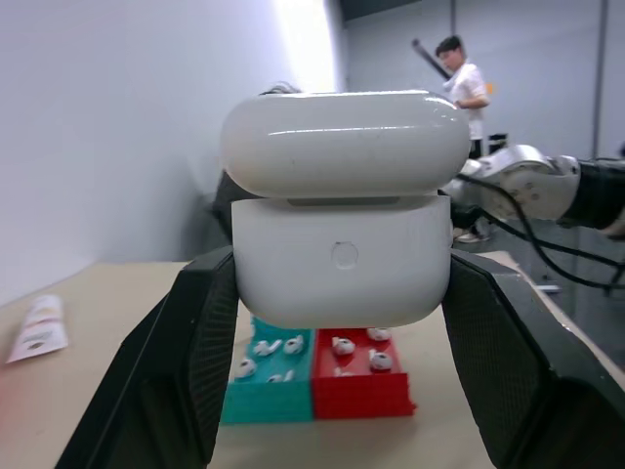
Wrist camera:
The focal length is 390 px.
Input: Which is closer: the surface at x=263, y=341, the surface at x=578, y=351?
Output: The surface at x=578, y=351
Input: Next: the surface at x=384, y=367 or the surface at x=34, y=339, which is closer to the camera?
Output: The surface at x=384, y=367
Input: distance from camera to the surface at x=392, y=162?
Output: About 7.5 cm
